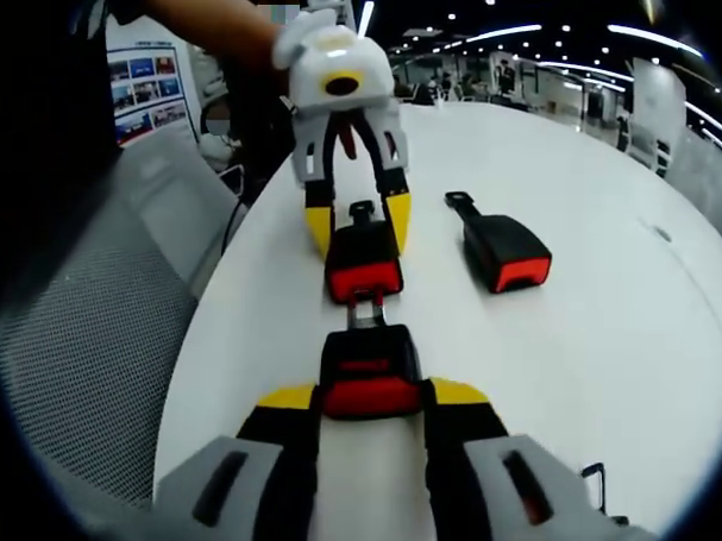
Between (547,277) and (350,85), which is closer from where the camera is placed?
(350,85)

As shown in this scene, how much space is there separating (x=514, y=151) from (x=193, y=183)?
0.57 m

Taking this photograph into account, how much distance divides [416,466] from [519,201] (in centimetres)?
28.5

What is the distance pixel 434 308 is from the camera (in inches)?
6.33

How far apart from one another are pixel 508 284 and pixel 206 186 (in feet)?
1.28

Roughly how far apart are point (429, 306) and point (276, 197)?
29.6 centimetres

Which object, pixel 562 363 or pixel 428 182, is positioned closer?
pixel 562 363

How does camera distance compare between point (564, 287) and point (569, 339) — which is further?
point (564, 287)

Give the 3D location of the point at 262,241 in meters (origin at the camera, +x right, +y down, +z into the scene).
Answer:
(-0.110, -0.032, 0.265)

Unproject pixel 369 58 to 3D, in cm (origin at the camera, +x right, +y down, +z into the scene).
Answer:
(0.5, -13.5, 11.7)

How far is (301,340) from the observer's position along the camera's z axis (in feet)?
0.52

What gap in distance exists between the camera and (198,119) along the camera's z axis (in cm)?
152.5

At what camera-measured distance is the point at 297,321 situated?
0.17 metres

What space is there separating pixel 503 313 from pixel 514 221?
0.262ft

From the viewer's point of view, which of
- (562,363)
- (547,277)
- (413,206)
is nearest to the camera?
(562,363)

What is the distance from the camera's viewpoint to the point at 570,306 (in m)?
0.13

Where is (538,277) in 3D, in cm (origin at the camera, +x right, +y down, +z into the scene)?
(12.4, 0.5, 14.4)

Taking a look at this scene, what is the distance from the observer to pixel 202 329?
0.18 m

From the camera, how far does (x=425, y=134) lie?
534 millimetres

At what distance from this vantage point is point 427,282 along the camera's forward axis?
0.588 feet

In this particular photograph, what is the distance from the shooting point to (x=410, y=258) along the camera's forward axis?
0.20 metres

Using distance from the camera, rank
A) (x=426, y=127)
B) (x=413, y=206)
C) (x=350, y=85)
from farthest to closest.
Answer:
1. (x=426, y=127)
2. (x=413, y=206)
3. (x=350, y=85)

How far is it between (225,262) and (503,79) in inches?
257.01
